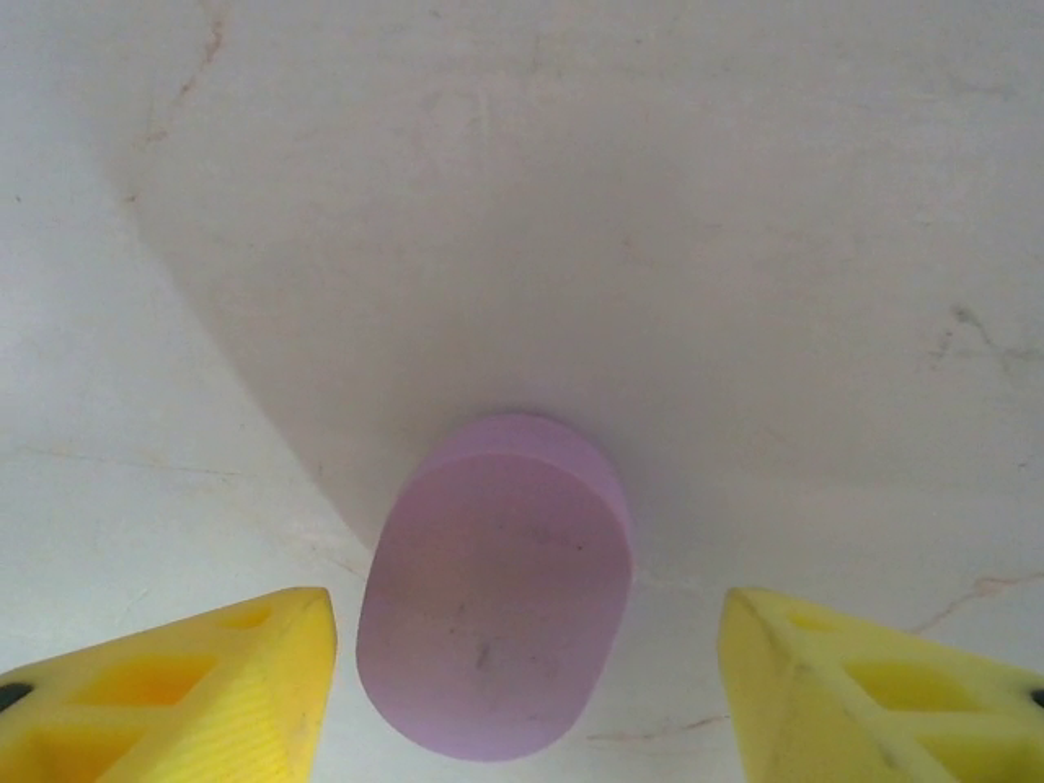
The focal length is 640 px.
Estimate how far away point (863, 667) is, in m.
0.070
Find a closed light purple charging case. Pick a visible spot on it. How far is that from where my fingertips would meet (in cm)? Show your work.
Where the fingertips would meet: pixel (528, 620), depth ≈ 9.4 cm
Closed light purple charging case: pixel (498, 604), depth ≈ 9.5 cm
Forward = object depth − fingertip depth = 9.5 − 9.4 = 0.1 cm
Right of the fingertips ≈ -0.4 cm
Down from the fingertips ≈ -0.2 cm
Distance = √(forward² + right² + down²) = √(0.1² + (-0.4)² + (-0.2)²) = 0.5 cm
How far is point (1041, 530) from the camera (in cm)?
11.2
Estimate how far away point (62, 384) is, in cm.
12.5
